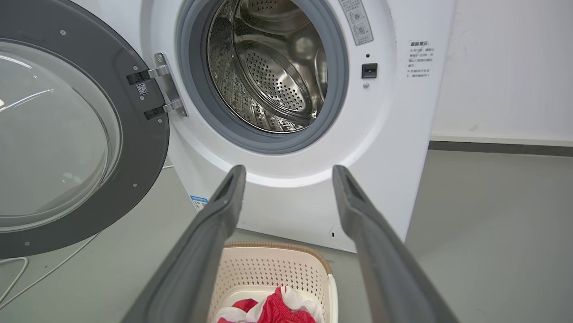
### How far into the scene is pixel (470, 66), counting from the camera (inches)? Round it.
Depth: 29 inches.

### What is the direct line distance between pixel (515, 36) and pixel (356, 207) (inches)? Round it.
The distance is about 39 inches.

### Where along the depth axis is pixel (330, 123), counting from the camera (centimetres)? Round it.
Roughly 41 centimetres from the viewpoint.

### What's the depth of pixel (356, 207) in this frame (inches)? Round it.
Depth: 3 inches.

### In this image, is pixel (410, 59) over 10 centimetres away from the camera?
yes

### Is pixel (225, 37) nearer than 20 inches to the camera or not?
no

